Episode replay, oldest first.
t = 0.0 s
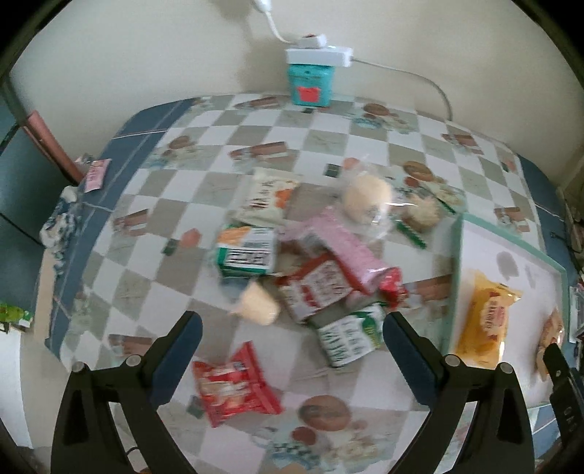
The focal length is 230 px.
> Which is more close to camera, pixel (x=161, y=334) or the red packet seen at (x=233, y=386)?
The red packet seen at (x=233, y=386).
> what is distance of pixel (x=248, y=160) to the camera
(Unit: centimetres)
32 centimetres.
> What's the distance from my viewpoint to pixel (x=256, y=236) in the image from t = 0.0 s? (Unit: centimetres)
23 centimetres.
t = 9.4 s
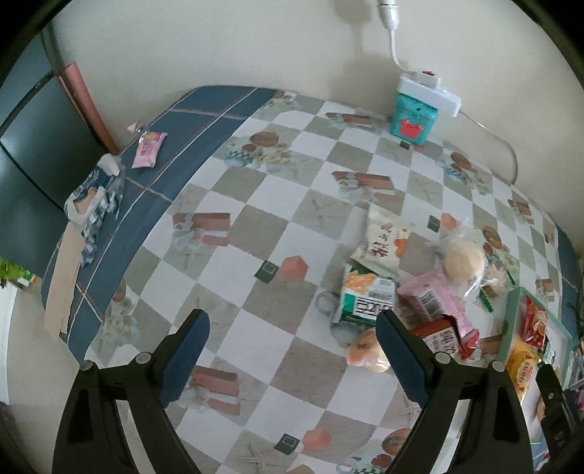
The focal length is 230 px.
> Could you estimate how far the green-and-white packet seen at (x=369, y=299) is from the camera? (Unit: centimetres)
21 centimetres.
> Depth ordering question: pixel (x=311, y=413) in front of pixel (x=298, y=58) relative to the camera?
Yes.
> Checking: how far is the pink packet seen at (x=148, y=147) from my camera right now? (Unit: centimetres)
33 centimetres.
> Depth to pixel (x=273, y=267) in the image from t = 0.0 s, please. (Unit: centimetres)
22 centimetres.
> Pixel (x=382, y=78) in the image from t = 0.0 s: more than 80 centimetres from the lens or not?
No.
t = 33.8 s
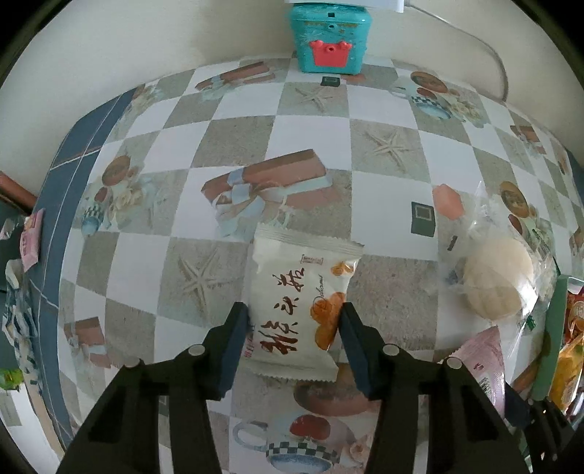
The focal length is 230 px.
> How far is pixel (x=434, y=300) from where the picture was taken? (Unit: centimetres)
13 centimetres.
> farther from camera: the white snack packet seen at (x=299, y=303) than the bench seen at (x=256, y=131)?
No.
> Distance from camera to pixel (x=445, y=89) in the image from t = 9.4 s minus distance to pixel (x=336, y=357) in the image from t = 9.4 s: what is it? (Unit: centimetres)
4 centimetres.
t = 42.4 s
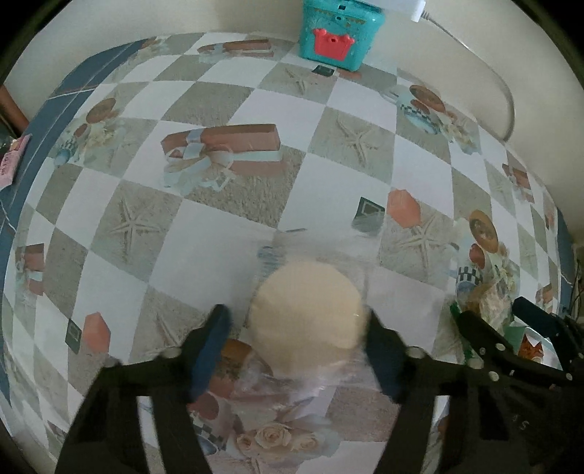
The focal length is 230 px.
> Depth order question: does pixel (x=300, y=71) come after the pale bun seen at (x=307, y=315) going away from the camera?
Yes.
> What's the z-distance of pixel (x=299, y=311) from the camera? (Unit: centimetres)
10 centimetres.
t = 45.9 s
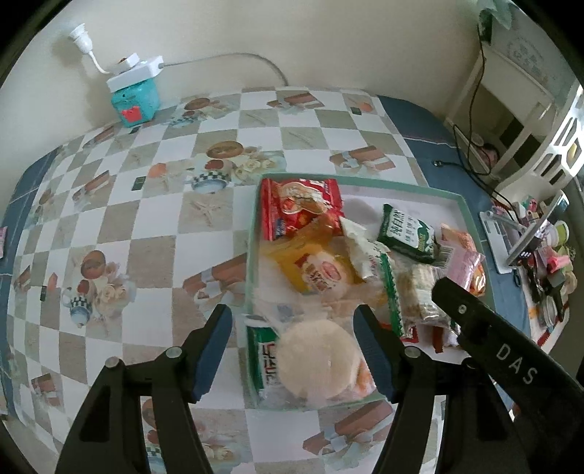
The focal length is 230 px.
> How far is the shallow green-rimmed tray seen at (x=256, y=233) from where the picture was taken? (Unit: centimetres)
21 centimetres.
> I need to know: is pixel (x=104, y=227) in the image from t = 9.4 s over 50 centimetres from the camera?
No.
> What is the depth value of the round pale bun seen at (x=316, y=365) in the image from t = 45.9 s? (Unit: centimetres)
13 centimetres.
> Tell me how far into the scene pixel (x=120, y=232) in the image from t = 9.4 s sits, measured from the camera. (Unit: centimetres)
29 centimetres.
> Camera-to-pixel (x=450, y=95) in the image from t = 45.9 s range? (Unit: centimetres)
37 centimetres.
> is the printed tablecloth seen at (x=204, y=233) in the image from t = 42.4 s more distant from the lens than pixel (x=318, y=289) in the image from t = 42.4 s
Yes.
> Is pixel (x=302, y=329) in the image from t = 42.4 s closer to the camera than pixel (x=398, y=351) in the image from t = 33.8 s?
No.
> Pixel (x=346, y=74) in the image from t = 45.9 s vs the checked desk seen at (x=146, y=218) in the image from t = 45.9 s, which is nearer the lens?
The checked desk seen at (x=146, y=218) in the image from t = 45.9 s.
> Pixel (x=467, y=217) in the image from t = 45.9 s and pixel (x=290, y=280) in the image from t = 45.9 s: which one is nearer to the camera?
Pixel (x=290, y=280) in the image from t = 45.9 s.
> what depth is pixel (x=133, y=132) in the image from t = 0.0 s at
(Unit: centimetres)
43 centimetres.
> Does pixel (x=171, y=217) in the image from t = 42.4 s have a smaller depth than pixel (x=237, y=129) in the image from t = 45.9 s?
Yes.
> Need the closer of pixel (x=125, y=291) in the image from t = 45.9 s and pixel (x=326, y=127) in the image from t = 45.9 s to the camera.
Pixel (x=125, y=291) in the image from t = 45.9 s.
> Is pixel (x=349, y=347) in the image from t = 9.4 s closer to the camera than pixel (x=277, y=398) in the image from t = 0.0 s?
No.
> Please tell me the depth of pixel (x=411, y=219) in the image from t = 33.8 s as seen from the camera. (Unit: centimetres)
14 centimetres.
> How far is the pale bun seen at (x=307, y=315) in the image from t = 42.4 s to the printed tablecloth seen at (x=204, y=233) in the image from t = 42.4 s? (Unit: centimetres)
8 centimetres.
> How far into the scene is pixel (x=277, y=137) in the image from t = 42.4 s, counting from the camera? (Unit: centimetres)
15 centimetres.
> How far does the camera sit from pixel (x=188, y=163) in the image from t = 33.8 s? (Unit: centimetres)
17 centimetres.
